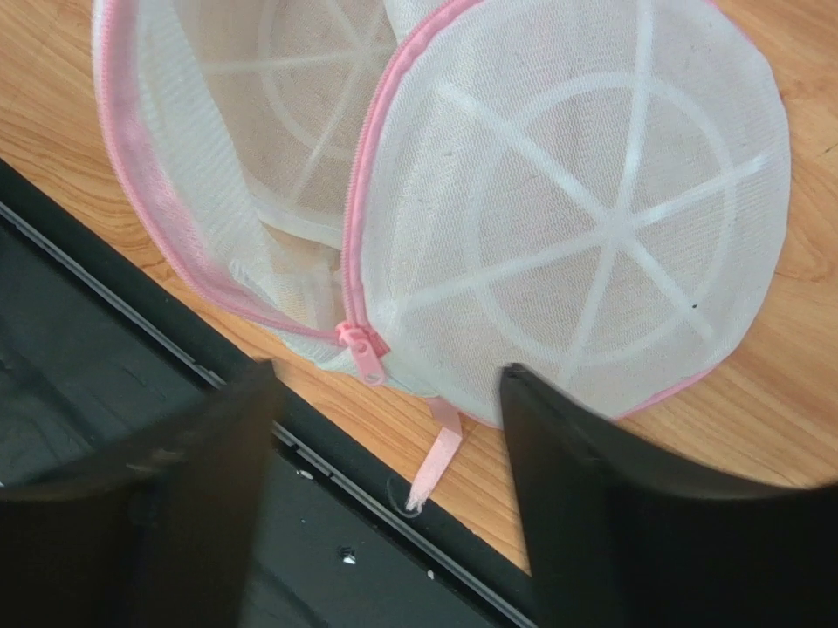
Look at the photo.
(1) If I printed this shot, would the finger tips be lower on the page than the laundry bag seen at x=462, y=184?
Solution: yes
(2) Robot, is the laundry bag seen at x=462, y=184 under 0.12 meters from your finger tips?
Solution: yes
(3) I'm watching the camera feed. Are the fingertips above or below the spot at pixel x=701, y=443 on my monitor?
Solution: above
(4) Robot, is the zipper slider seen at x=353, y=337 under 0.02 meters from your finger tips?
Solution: no
